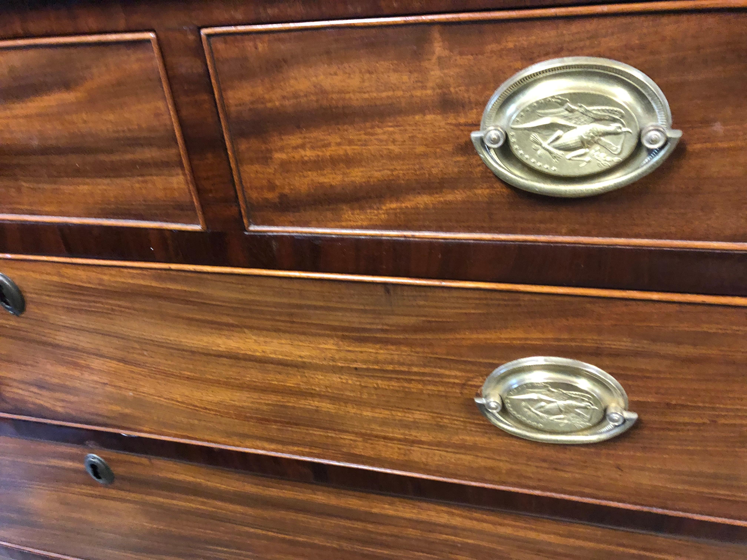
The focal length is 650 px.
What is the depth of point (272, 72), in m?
0.305
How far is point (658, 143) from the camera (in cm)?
27.4
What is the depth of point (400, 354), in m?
0.366
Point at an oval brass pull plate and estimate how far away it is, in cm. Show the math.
Pixel: (575, 127)
Opposite edges: (472, 136), (671, 119)
Size in the image = sqrt((671 - 472)^2 + (136 - 119)^2) = 200 px
Real size: about 8.6 cm
Depth = focal length * real size / size in the image = 650 * 8.6 / 200 = 27.9 cm
